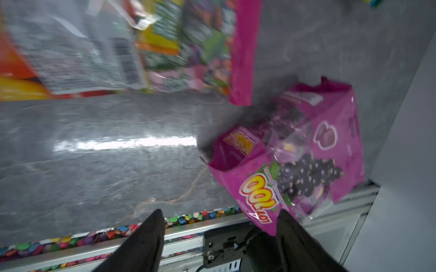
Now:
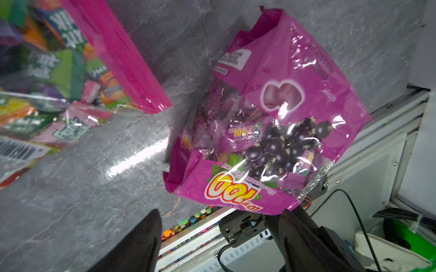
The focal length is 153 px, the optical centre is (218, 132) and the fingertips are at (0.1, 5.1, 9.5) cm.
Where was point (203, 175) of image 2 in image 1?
[251, 168]
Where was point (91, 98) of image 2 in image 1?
[209, 69]
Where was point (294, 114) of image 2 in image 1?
[325, 152]
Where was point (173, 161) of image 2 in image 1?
[216, 150]
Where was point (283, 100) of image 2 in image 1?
[322, 138]
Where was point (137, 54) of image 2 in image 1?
[251, 60]
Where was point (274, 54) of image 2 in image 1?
[338, 105]
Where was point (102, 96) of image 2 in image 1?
[216, 72]
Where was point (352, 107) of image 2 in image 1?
[357, 165]
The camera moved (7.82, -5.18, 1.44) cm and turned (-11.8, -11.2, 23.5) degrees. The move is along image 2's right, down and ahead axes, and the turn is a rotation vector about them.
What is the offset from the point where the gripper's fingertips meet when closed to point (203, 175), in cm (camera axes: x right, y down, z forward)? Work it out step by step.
In image 1: (251, 168)
Lens distortion: small
Corrected for the turn = (251, 168) rotated by (11.8, 11.2, -23.5) degrees = (289, 115)
Shift in x = 289 − 203 = 86 px
Pixels from centre = 289 − 218 = 71 px
Depth = (focal length × move right − pixels from centre × move ahead) / shift = (153 × 7.82 − 71 × 1.44) / 86 = (1196.46 − 102.24) / 86 = 1094.22 / 86 = 12.7 cm
Right of the camera ≈ -1.3 cm
Down from the camera ≈ 3.3 cm
Offset = (right, down, depth) − fingertips = (-1.3, 3.3, 12.7) − (0.1, 5.1, 9.5) = (-1.4, -1.8, 3.2) cm
Would closing now pinch that exact spot? no
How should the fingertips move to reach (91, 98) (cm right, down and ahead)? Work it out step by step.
In image 1: (209, 69)
Lens distortion: small
Corrected for the turn = (209, 69) rotated by (11.8, 11.2, -23.5) degrees = (205, 34)
Shift in x = 205 − 91 = 114 px
Pixels from centre = 205 − 218 = -13 px
Depth = (focal length × move right − pixels from centre × move ahead) / shift = (153 × 7.82 − (-13) × 1.44) / 114 = (1196.46 − (-18.72)) / 114 = 1215.18 / 114 = 10.7 cm
Right of the camera = (x − centre x) × depth / focal length = (91 − 218) × 10.7 / 153 = -8.9 cm
Down from the camera = (y − centre y) × depth / focal length = (98 − 132) × 10.7 / 153 = -2.4 cm
Offset = (right, down, depth) − fingertips = (-8.9, -2.4, 10.7) − (0.1, 5.1, 9.5) = (-9.0, -7.5, 1.2) cm
Would closing now pinch that exact spot? no
